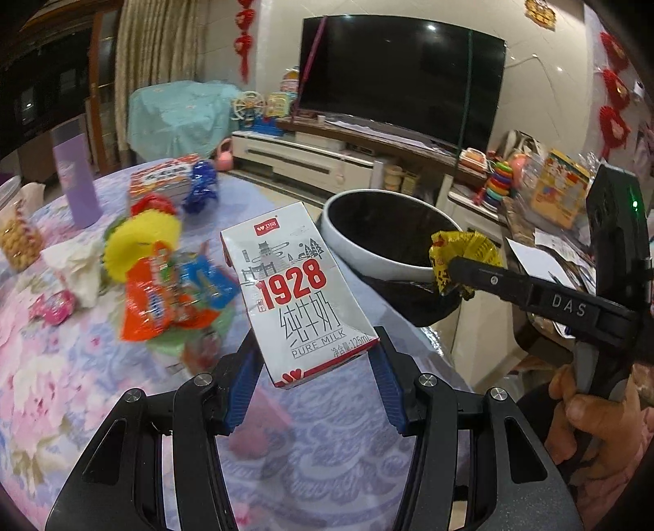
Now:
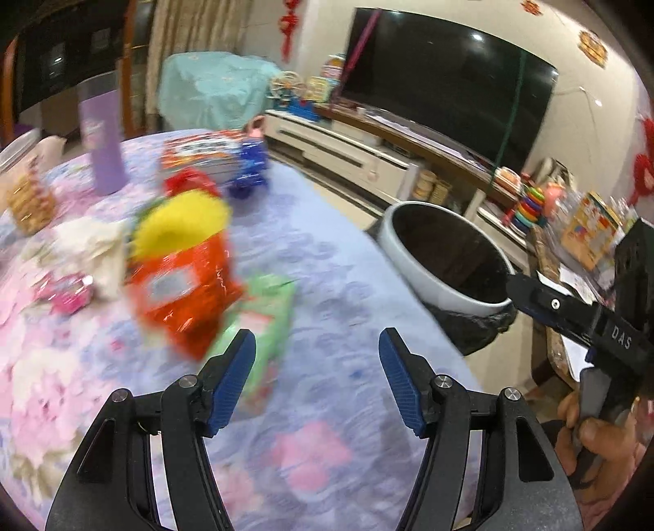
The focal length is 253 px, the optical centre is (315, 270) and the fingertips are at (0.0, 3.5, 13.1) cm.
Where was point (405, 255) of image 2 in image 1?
[343, 237]
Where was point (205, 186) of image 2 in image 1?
[163, 205]
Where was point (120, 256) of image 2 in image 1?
[95, 271]
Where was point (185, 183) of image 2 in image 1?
[146, 205]
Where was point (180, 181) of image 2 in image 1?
[143, 205]
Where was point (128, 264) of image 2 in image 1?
[103, 277]
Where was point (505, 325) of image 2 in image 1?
[468, 292]
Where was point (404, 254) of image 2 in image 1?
[342, 236]
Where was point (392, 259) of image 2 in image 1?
[330, 244]
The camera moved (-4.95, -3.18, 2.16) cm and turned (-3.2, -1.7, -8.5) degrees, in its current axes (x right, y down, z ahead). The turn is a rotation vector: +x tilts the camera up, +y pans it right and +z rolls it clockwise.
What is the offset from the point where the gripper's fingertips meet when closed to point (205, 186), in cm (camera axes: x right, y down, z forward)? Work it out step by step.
Same point in image 1: (163, 205)
Lens distortion: too large to triangulate
Estimated depth ≈ 26.4 cm
Right of the camera ≈ -12.8 cm
Down from the camera ≈ -9.8 cm
Offset = (right, down, depth) - fingertips = (-12.8, -9.8, 26.4) - (0.0, 3.5, 13.1) = (-12.8, -13.3, 13.3) cm
Between the fingers? no
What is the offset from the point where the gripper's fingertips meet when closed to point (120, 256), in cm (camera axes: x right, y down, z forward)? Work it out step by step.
Same point in image 1: (95, 271)
Lens distortion: too large to triangulate
Estimated depth ≈ 17.9 cm
Right of the camera ≈ -17.7 cm
Down from the camera ≈ -1.3 cm
Offset = (right, down, depth) - fingertips = (-17.7, -1.3, 17.9) - (0.0, 3.5, 13.1) = (-17.7, -4.8, 4.8) cm
Between the fingers? no
